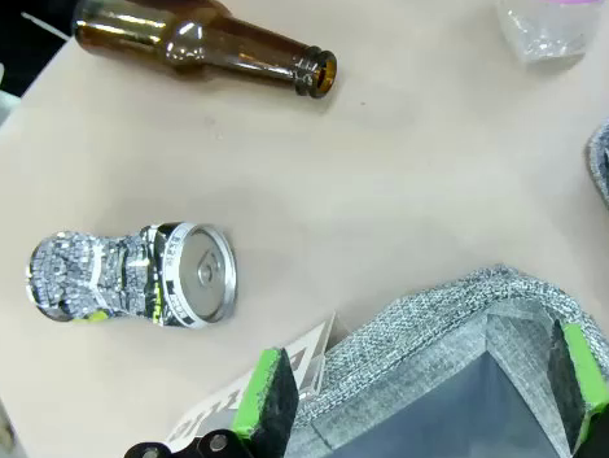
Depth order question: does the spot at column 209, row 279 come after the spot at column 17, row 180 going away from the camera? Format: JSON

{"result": false}

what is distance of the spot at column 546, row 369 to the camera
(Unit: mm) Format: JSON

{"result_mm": 203}

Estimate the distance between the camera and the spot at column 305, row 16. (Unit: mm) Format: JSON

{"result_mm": 274}

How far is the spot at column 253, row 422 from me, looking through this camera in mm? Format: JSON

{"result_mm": 102}

